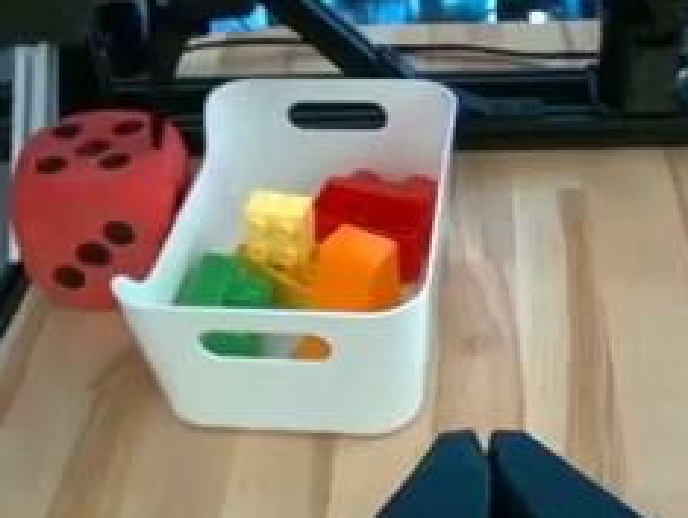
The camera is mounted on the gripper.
Q: Is the width of the red die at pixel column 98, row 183 shorter than 0.16m? Return a boolean.
A: true
Q: which way does the white plastic bin at pixel column 360, row 389 move in the image to get to the red die, up or down?
A: up
Q: The white plastic bin at pixel column 360, row 389 is fixed in place; which horizontal direction should the red die be shifted to reach it?
A: right
